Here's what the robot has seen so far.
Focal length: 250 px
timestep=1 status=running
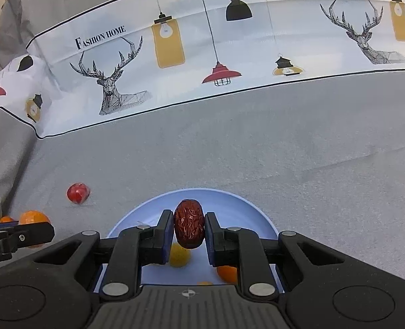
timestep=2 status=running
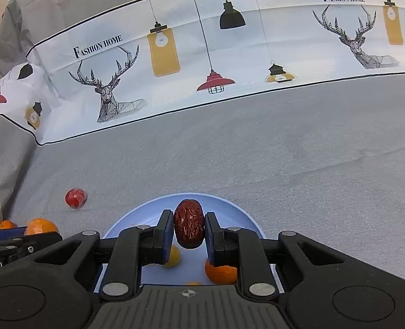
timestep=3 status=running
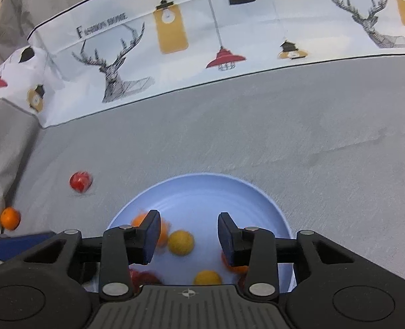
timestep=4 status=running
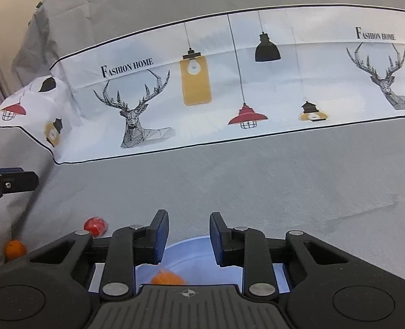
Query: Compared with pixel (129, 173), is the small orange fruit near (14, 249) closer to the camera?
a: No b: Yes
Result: b: Yes
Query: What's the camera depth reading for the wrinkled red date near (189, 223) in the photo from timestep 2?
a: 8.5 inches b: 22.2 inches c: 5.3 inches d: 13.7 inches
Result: c: 5.3 inches
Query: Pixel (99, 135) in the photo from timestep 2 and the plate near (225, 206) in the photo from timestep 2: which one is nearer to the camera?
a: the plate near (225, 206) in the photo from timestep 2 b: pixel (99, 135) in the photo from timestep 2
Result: a: the plate near (225, 206) in the photo from timestep 2
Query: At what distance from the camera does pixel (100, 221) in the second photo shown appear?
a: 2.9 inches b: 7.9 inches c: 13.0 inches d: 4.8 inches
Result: c: 13.0 inches
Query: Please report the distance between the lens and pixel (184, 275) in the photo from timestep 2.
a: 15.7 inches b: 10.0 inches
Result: b: 10.0 inches
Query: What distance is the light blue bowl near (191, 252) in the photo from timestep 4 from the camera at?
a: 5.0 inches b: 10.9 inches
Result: b: 10.9 inches
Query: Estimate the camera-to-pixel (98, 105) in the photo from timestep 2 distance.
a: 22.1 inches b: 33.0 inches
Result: a: 22.1 inches
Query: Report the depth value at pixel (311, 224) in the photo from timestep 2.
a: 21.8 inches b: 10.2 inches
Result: b: 10.2 inches
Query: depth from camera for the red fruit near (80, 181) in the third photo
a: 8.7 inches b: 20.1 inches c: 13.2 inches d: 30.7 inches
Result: c: 13.2 inches
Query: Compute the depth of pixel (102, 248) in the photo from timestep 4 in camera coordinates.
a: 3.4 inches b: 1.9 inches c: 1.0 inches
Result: a: 3.4 inches
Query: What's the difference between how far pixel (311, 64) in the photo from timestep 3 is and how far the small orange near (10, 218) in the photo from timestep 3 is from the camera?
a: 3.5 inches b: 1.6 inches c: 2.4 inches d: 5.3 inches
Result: a: 3.5 inches
